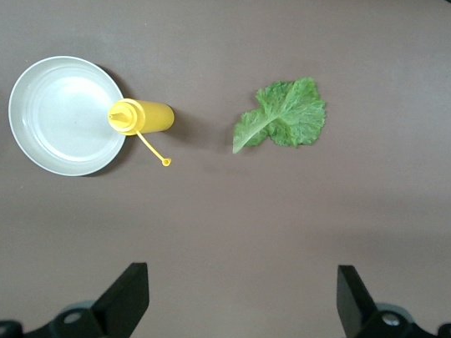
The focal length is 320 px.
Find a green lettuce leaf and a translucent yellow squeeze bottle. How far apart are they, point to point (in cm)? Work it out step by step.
Green lettuce leaf: at (290, 116), depth ≈ 53.4 cm
Translucent yellow squeeze bottle: at (132, 116), depth ≈ 40.3 cm
Difference across the image ≈ 20.7 cm
Depth difference = 53.4 - 40.3 = 13.1 cm
Distance = √(difference across the image² + depth difference²) = √(20.7² + 13.1²) = 24.5 cm
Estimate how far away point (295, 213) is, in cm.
57.5
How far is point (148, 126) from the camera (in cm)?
44.3
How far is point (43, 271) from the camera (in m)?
0.594
